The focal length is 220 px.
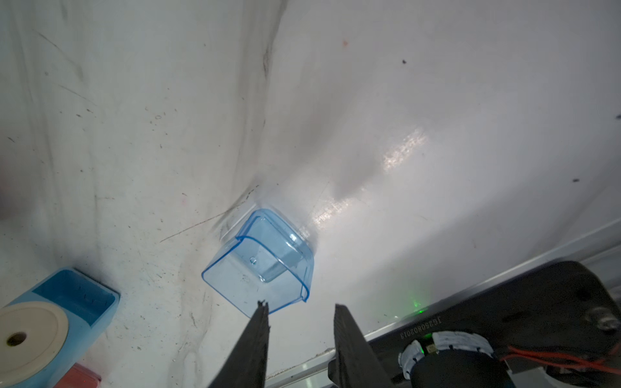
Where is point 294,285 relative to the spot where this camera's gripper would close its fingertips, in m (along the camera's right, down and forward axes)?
(-0.007, 0.016, 0.074)

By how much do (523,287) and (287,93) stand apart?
0.591 ft

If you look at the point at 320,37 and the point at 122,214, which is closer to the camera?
the point at 320,37

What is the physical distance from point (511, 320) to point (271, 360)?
0.650ft

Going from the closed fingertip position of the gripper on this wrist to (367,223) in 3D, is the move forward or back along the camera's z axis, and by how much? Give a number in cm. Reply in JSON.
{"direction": "forward", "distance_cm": 4.3}

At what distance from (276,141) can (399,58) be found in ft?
0.233

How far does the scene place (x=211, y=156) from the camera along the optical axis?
5.29 inches

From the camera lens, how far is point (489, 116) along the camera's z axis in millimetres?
104

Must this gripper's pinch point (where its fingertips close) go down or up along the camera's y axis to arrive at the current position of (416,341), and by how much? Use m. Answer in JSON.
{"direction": "down", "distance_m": 0.054}

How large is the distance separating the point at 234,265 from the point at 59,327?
0.139 meters

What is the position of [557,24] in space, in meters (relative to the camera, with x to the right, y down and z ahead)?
(0.102, -0.064, 0.087)

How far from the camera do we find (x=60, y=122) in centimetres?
14.0

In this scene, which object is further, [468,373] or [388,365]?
[388,365]

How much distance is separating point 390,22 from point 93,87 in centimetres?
16.4

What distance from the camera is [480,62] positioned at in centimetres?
9.6

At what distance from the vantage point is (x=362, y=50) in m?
0.101

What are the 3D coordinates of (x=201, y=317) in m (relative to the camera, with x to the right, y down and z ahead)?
(-0.095, 0.108, 0.204)

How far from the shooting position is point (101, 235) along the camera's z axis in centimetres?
17.9

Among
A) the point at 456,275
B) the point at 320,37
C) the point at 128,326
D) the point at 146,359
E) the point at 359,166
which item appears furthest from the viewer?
the point at 146,359

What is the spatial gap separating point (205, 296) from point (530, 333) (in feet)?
0.780

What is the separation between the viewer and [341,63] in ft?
0.342

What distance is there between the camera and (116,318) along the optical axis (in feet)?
0.746

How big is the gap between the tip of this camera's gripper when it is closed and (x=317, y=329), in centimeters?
10.9

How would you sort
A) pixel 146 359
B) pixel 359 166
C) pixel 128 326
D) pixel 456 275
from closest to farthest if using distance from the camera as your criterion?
pixel 359 166 → pixel 456 275 → pixel 128 326 → pixel 146 359

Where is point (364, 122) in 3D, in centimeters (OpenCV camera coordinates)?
(3.2, -3.5, 11.3)

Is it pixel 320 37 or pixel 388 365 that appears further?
pixel 388 365

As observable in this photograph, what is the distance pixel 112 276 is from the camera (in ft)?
0.655
